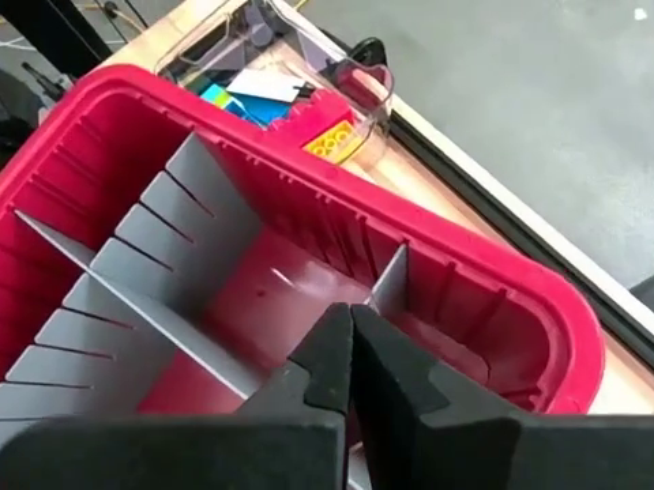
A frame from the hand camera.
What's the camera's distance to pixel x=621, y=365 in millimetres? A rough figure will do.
404 mm
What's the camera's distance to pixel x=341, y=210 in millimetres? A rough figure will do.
304 mm
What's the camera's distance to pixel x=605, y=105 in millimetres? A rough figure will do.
1377 mm
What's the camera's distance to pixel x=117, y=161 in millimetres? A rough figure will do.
413 mm
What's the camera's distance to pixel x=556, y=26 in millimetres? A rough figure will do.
1514 mm
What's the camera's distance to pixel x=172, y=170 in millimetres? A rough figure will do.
347 mm
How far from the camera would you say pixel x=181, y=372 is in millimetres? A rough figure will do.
468 mm
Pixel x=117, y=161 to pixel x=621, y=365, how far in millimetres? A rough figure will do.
502 mm
